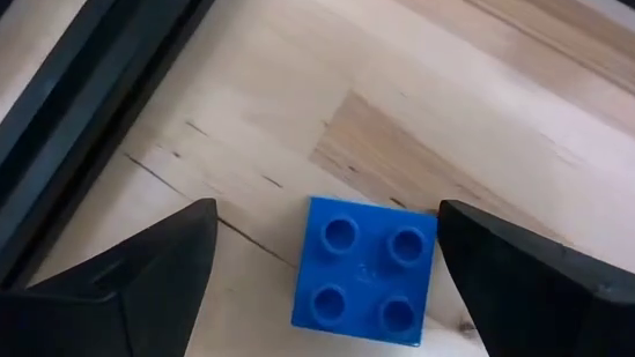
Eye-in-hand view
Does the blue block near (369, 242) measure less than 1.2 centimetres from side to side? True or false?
False.

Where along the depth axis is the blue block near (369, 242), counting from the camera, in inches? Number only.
3.6

